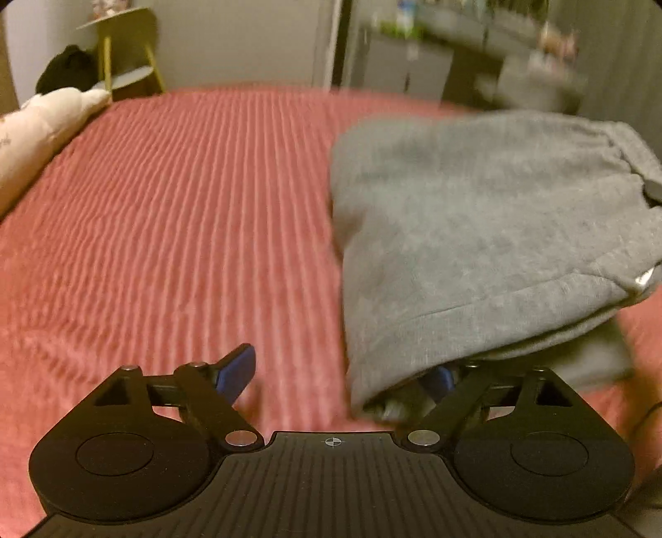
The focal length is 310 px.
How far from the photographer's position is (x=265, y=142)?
0.38 meters

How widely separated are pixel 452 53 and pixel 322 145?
133.0 cm

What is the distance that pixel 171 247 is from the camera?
262 mm

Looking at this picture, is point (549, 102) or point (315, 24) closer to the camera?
point (549, 102)

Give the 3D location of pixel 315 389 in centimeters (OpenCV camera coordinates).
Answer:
(-1.1, 7.8, 20.1)

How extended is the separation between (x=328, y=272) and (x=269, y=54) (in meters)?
1.89

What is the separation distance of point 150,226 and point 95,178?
6.63 inches

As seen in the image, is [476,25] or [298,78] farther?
[298,78]

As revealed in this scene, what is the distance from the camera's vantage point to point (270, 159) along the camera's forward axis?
35.5cm

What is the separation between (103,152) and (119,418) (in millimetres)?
475

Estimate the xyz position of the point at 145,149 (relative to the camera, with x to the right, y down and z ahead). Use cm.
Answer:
(-27.0, -17.9, 36.2)

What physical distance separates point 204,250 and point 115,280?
9.3cm

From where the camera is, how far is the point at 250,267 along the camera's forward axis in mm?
256

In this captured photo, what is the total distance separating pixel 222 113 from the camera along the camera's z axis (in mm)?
429

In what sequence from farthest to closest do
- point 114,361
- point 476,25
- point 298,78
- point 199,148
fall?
point 298,78, point 476,25, point 199,148, point 114,361

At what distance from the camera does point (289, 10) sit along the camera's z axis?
130.3 cm

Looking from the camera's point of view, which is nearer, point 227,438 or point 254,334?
point 227,438

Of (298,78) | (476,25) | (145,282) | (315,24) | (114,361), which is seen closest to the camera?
(114,361)

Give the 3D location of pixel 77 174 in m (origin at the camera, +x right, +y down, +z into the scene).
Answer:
(-0.373, -0.146, 0.319)

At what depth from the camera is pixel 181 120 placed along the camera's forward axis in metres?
0.41

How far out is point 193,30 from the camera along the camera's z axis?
1.31 meters

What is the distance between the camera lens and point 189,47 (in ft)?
4.58

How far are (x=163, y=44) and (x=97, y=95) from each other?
1561 millimetres
